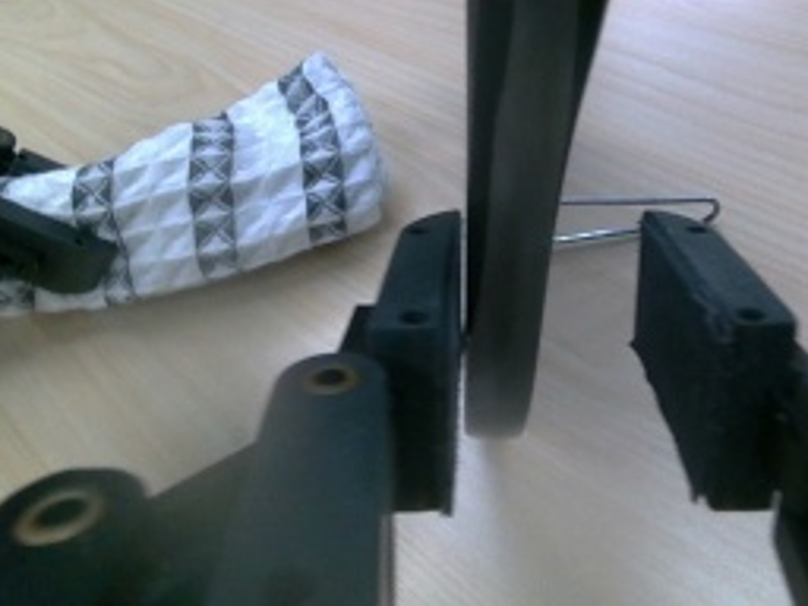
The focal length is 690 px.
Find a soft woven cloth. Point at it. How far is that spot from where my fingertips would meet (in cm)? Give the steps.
Where the fingertips would meet: pixel (545, 266), depth ~ 11.2 cm
Soft woven cloth: pixel (254, 184), depth ~ 23.6 cm
Forward = object depth - fingertip depth = 23.6 - 11.2 = 12.4 cm
Right of the fingertips ~ -9.0 cm
Down from the fingertips ~ -2.1 cm
Total distance = sqrt(forward**2 + right**2 + down**2) = sqrt(12.4**2 + (-9.0)**2 + (-2.1)**2) = 15.5 cm
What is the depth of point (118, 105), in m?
0.343
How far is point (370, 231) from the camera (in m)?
0.257
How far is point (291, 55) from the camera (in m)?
0.348
